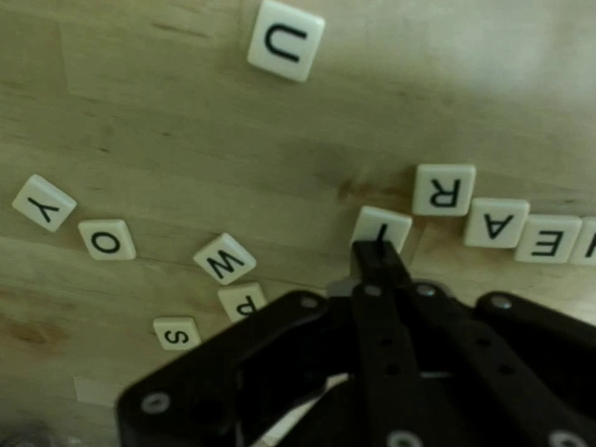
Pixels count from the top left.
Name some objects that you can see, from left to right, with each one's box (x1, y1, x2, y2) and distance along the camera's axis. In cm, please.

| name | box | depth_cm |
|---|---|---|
| white letter tile | [12, 174, 77, 232] | 17.4 |
| white letter tile | [78, 219, 136, 260] | 18.2 |
| white letter tile | [153, 317, 201, 351] | 21.2 |
| white letter tile | [193, 233, 256, 285] | 18.1 |
| white letter tile | [218, 282, 266, 322] | 19.5 |
| white letter tile | [247, 0, 325, 82] | 13.1 |
| white letter tile | [412, 165, 476, 216] | 15.4 |
| white letter tile | [464, 198, 530, 248] | 15.9 |
| white letter tile | [515, 214, 582, 264] | 16.1 |

